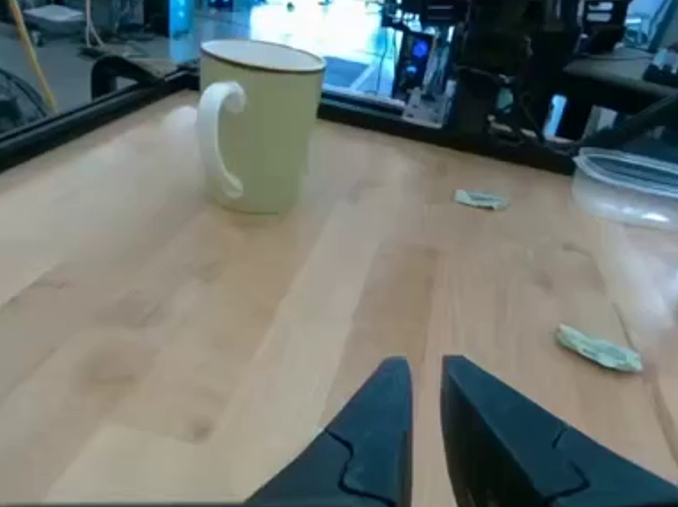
What is the length of the mug located at column 263, row 78 at its widest or tallest, whichever is longer?
About 5.2 inches
What's the depth to the mug located at column 263, row 78?
About 15.8 inches
